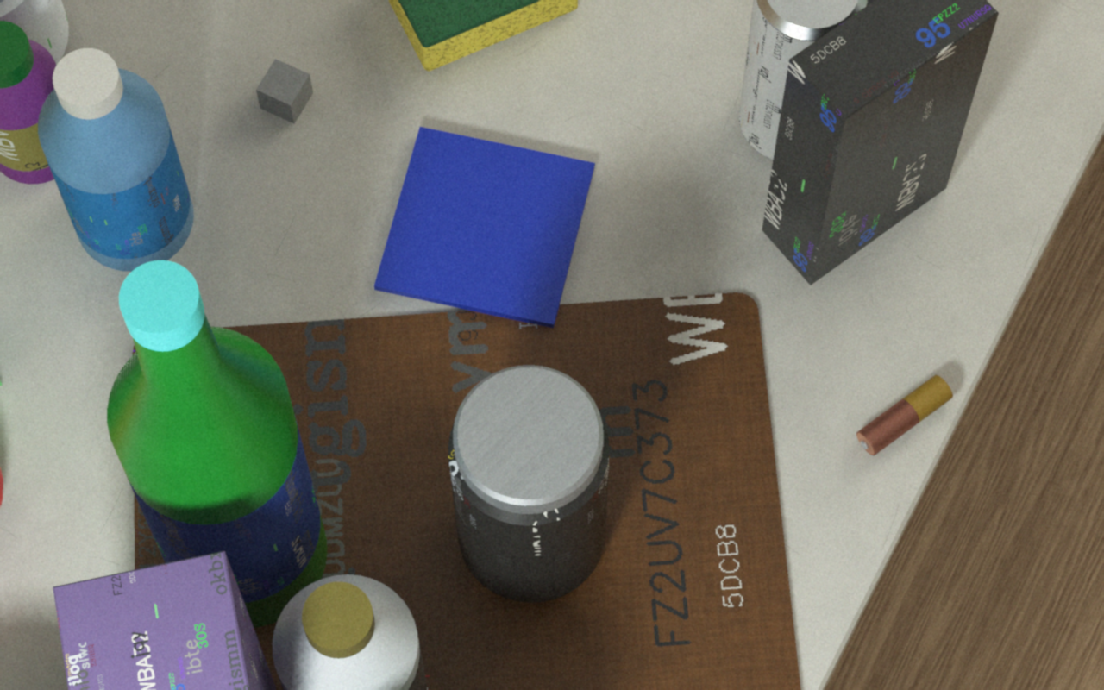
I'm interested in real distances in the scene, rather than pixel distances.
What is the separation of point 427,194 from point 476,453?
0.767ft

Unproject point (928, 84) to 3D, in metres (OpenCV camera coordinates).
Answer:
(0.171, -0.118, 1.186)

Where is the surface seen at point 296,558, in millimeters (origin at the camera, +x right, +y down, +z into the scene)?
(-116, 97, 1192)

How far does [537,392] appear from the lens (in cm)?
114.1

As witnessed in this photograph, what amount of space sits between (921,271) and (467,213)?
0.230 meters

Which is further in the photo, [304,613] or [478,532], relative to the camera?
[478,532]

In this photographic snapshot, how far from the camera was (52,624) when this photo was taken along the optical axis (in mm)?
1247

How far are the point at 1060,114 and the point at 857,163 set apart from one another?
0.190 m

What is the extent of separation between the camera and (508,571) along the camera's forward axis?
120.2 centimetres

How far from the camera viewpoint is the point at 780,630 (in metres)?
1.242

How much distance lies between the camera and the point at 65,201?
127.0 cm

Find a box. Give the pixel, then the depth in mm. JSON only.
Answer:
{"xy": [872, 125], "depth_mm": 1181}

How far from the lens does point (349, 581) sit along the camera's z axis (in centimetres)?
114.3

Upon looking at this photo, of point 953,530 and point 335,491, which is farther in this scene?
point 953,530

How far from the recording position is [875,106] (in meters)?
1.163

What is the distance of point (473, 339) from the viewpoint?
1301 millimetres

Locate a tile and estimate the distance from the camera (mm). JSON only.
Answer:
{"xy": [485, 227], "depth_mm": 1320}

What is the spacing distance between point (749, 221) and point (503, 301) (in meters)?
0.134
